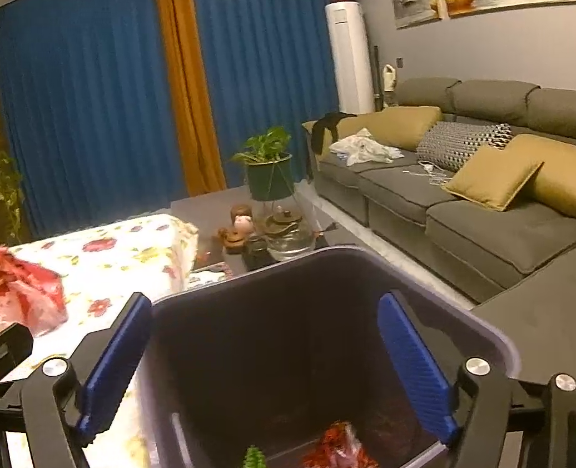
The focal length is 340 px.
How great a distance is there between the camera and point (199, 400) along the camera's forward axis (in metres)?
0.310

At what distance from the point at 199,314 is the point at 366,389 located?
207 mm

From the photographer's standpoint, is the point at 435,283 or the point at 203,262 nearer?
the point at 203,262

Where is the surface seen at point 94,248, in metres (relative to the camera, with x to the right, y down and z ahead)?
(-0.350, 0.031, 0.558)

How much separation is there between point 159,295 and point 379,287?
25.9cm

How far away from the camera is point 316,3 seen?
9.273 ft

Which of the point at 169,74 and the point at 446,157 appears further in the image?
the point at 169,74

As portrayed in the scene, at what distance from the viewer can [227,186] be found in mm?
3178

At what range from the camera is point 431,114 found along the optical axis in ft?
7.041

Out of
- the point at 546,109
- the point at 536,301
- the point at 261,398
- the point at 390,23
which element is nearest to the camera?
the point at 261,398

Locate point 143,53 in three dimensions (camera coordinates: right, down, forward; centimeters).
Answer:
(-127.1, -159.9, 255.8)

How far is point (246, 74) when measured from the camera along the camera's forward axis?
9.506 feet

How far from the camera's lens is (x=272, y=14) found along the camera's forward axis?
275.9 cm

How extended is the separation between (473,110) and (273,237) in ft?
5.703

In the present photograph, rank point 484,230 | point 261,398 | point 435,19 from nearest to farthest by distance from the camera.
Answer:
point 261,398 → point 484,230 → point 435,19

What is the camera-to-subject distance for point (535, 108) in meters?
1.407

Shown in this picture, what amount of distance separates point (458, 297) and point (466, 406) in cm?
151.5

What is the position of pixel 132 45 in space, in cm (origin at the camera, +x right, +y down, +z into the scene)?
(-136.4, -166.8, 250.0)

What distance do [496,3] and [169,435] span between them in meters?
2.482

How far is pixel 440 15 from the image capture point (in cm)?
202.1

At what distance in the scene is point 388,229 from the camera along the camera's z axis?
1.864 meters

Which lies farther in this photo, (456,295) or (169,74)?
(169,74)

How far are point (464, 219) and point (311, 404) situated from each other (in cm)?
116.4
